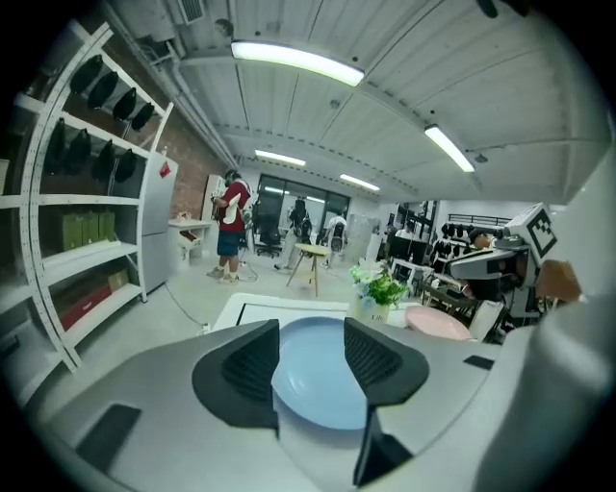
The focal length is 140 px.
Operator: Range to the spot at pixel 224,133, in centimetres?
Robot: Approximately 243 cm.
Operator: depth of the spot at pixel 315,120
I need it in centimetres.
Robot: 204 cm or so.
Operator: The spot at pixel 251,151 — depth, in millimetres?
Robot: I'd estimate 3600 mm.
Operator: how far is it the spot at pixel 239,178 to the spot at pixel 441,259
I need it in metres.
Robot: About 4.03 m.
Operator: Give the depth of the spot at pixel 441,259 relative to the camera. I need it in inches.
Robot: About 99 in from the camera.
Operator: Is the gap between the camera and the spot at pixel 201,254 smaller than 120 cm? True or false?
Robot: False.
